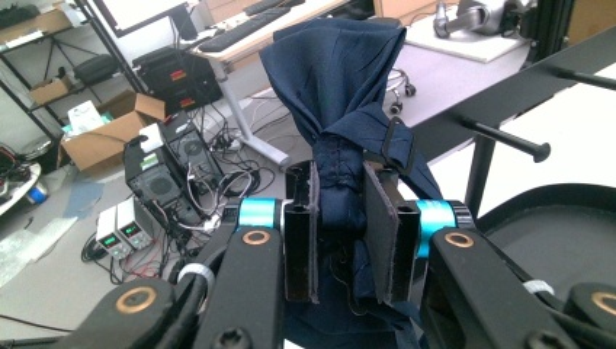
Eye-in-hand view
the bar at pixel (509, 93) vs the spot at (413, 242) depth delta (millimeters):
88
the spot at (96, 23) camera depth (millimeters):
2083
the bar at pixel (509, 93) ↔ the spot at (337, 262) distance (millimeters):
137
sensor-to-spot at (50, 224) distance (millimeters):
1834
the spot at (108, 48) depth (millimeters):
2151
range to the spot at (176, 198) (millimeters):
1355
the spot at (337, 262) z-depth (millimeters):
93
